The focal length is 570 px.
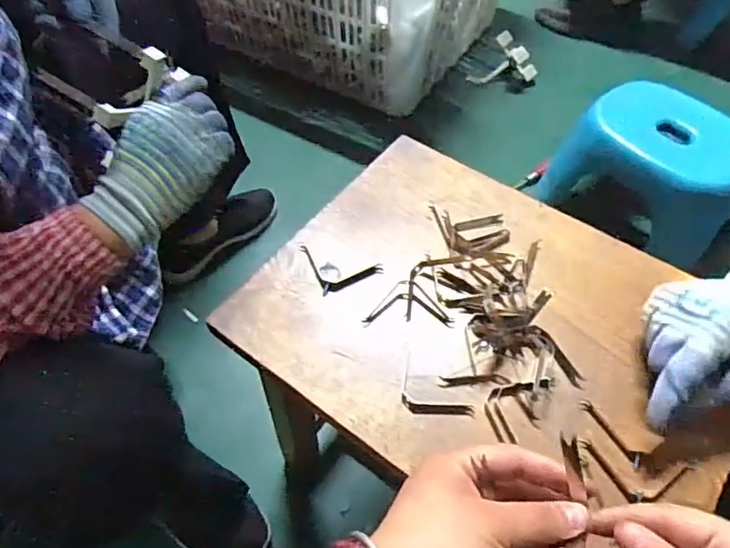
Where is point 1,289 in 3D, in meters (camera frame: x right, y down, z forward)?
(-0.265, 0.011, 0.401)

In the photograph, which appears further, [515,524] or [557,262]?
[557,262]

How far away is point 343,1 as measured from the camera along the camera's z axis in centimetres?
102.6

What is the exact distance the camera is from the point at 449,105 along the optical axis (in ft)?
4.033

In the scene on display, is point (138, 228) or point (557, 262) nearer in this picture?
point (138, 228)

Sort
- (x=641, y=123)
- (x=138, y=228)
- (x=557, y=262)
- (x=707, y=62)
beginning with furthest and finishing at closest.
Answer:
(x=707, y=62)
(x=641, y=123)
(x=557, y=262)
(x=138, y=228)

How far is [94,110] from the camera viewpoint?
417 mm

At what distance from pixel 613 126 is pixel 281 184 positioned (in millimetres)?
624

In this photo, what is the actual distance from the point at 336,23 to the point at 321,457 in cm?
77.9

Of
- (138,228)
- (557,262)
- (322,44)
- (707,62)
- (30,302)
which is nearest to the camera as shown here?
(30,302)

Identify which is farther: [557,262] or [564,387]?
[557,262]

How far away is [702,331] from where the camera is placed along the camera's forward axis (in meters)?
0.389

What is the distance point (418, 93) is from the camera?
1177 mm

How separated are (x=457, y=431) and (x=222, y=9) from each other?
1088 millimetres

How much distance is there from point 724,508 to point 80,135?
925 mm

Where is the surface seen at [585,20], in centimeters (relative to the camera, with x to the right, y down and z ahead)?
(51.6, -59.3, 135.7)

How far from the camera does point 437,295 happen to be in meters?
0.496

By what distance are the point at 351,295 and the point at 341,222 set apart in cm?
8.0

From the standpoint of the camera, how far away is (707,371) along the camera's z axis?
388 millimetres

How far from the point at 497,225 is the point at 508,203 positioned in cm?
3.8

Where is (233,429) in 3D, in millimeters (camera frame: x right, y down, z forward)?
(-213, 252, 909)

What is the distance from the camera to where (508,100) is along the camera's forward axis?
4.078ft

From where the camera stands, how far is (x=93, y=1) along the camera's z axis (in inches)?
20.77
